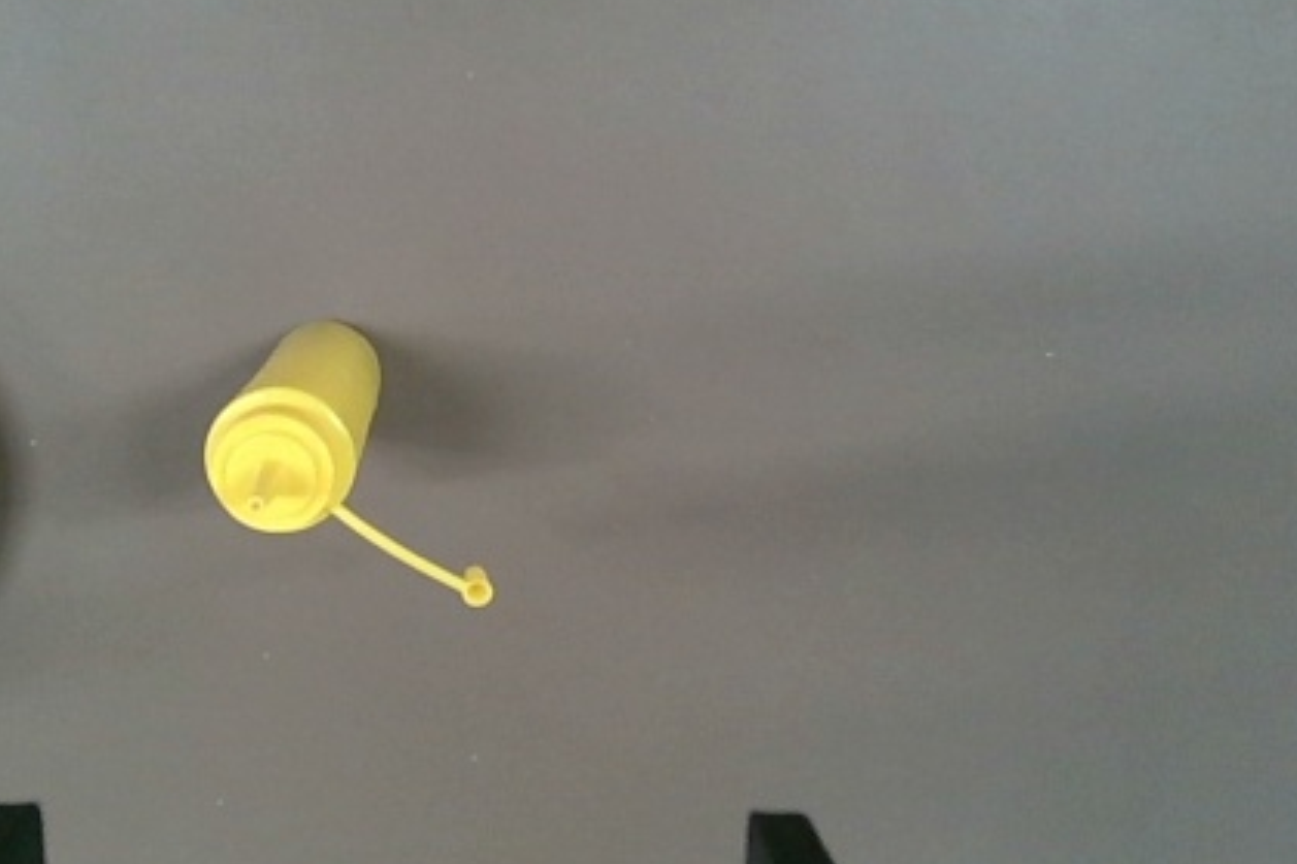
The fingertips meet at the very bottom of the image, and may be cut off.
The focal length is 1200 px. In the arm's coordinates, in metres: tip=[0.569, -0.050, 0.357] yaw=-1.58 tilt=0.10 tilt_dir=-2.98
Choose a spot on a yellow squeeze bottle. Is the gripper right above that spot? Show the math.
Yellow squeeze bottle: pixel (286, 444)
Where the gripper would land: (436, 365)
Gap right in the image ≈ -0.044 m
Gap up in the image ≈ 0.003 m
Image right, in the arm's axes = (cos(yaw), sin(yaw)) = (cos(-1.58), sin(-1.58)) = (-0.009, -1.000)
Image up, in the arm's axes = (-sin(yaw), cos(yaw)) = (1.000, -0.009)
Move = gap right × image right + gap up × image up = -0.044 × (-0.009, -1.000) + 0.003 × (1.000, -0.009) = (0.003, 0.044) m
Goal = tip + move = (0.569, -0.050) + (0.003, 0.044) = (0.572, -0.006) m
Distance to move = √(0.003² + 0.044²) = 0.044 m
Lined up (within 0.02 m)? 0.044 ≥ 0.02, so no
